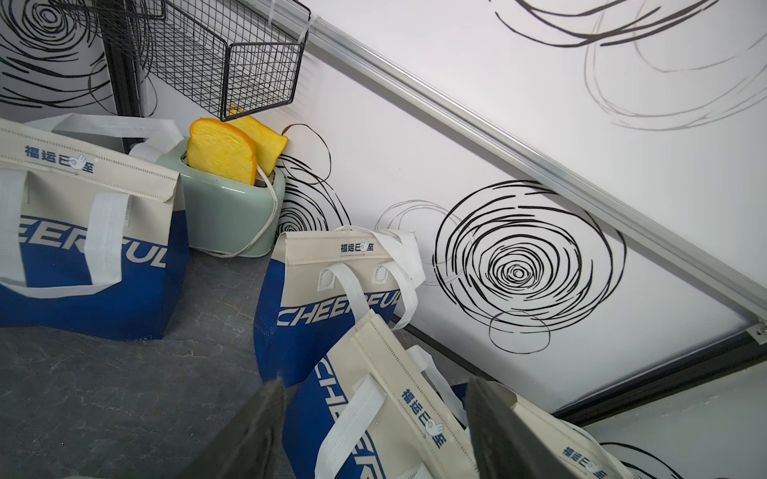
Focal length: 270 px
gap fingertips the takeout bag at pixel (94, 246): 0.331 meters.
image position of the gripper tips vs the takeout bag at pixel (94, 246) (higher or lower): Lower.
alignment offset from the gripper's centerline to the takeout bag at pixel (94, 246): Left: 0.282 meters, down: 0.038 meters.
